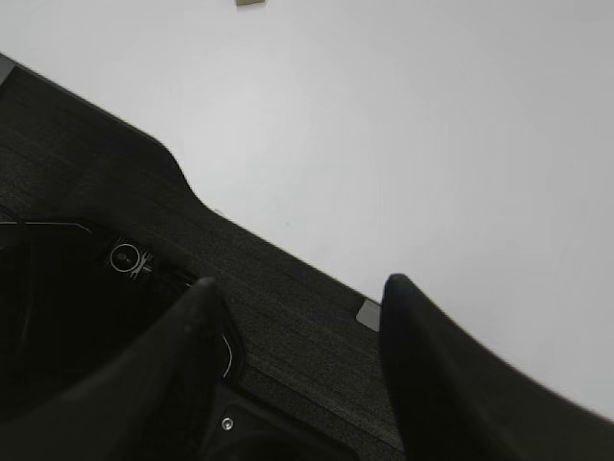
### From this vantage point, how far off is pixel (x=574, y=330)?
Pixel (x=574, y=330) sits about 30.9 cm away.

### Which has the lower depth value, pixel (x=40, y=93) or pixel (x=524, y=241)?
Pixel (x=524, y=241) is in front.

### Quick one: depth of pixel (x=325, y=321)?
The camera is 100.3 cm from pixel (x=325, y=321).

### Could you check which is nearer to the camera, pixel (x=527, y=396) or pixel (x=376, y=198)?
Going with pixel (x=527, y=396).

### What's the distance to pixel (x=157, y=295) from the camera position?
Pixel (x=157, y=295) sits about 80.4 cm away.

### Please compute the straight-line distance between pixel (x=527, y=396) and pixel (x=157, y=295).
They're about 79.8 cm apart.

